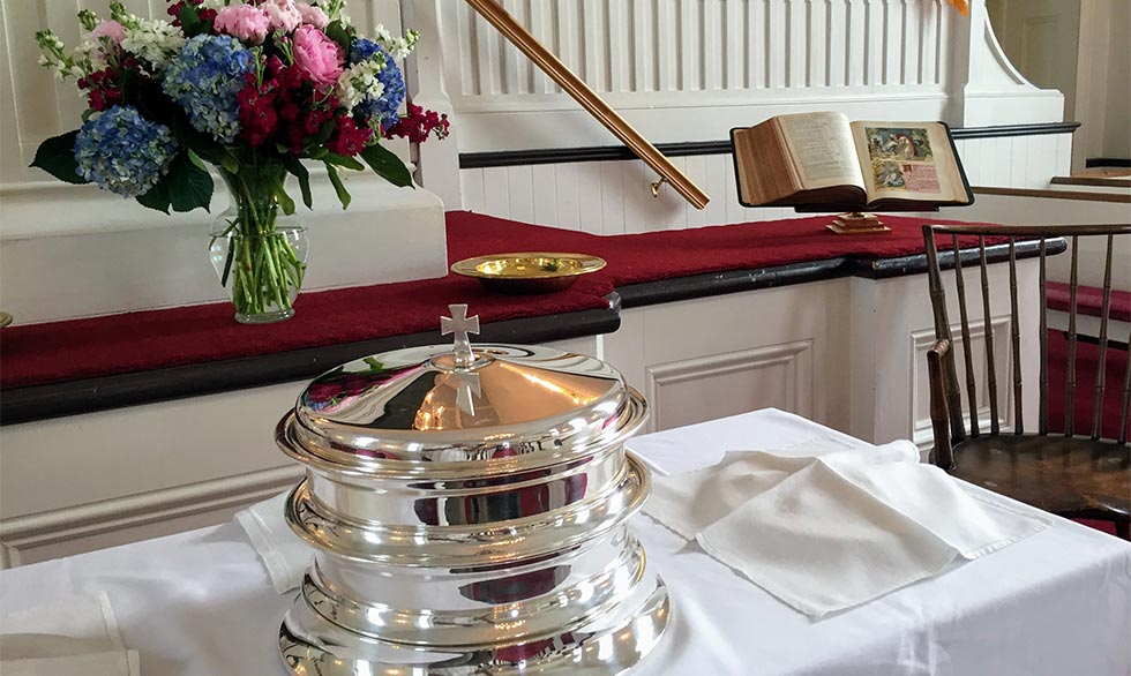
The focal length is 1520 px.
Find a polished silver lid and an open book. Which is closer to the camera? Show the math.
Polished silver lid: at (463, 406), depth ≈ 133.3 cm
Open book: at (848, 165), depth ≈ 338.7 cm
Depths: 133.3 < 338.7
Answer: polished silver lid
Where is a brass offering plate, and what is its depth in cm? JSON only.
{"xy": [529, 271], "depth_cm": 263.9}
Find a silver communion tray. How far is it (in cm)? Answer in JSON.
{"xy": [470, 517], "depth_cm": 131.9}
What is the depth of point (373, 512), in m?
1.33
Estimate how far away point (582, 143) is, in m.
4.16
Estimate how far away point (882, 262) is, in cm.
310.4
